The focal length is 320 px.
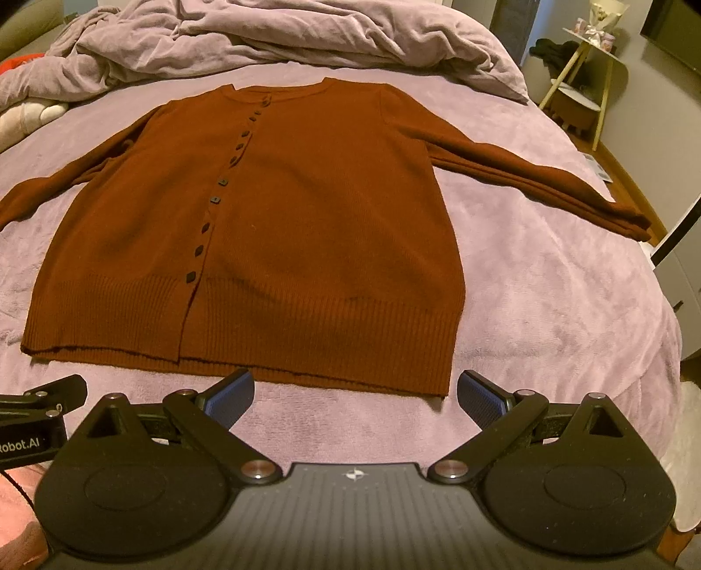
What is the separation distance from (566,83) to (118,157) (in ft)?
8.120

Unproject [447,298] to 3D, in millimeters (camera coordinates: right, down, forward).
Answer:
(74, 4, 254)

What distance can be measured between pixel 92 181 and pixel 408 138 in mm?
430

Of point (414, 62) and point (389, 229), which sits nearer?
point (389, 229)

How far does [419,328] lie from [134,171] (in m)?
0.384

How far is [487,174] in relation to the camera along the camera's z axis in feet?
1.162

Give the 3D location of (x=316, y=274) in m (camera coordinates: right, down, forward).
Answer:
(-0.031, -0.016, 0.268)

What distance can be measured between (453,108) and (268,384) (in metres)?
0.526

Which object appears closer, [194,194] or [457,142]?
[194,194]

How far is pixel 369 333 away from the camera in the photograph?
24.2 centimetres

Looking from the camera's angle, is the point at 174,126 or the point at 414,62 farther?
the point at 414,62

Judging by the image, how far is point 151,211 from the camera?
0.297m

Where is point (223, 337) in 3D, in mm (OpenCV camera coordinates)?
(-102, 33, 238)

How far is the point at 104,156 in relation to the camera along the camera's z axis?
361 mm

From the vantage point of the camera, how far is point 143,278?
244 mm

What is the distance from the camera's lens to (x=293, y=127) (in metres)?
0.392

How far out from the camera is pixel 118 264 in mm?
252

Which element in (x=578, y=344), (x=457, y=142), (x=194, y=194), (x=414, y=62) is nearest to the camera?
(x=578, y=344)

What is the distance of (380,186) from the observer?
0.326 metres

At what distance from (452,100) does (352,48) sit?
25.2cm

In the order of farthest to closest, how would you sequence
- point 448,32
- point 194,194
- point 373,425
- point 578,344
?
point 448,32
point 194,194
point 578,344
point 373,425

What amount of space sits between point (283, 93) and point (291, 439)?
1.685 feet

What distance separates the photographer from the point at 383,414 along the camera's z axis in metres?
0.227
